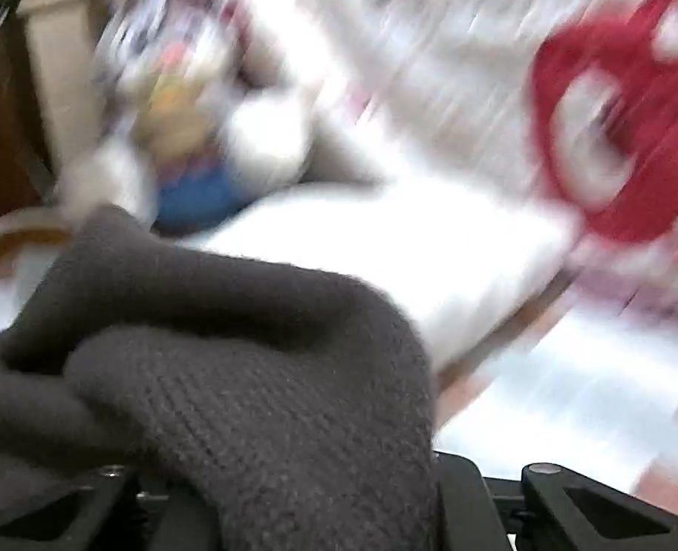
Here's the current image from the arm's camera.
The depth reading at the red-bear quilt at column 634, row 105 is 42 centimeters.
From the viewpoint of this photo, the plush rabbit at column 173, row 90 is 65 centimeters away.
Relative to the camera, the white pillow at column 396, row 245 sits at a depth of 42 centimeters.
